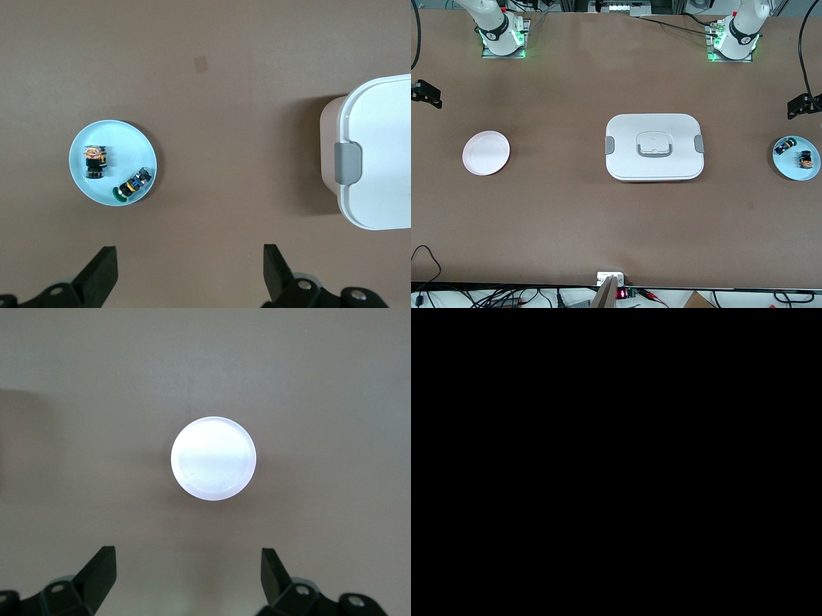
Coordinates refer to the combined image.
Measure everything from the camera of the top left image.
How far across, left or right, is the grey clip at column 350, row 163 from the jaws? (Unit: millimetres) 224 mm right.
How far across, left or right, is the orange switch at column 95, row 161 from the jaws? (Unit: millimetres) 218 mm left.
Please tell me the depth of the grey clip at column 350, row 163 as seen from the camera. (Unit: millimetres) 371 mm.
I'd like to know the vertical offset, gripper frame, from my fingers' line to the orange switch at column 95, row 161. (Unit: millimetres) 23 mm up.
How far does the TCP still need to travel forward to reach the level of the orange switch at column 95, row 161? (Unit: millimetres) 341 mm.
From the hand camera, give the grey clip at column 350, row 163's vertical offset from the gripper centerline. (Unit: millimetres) 33 mm up.
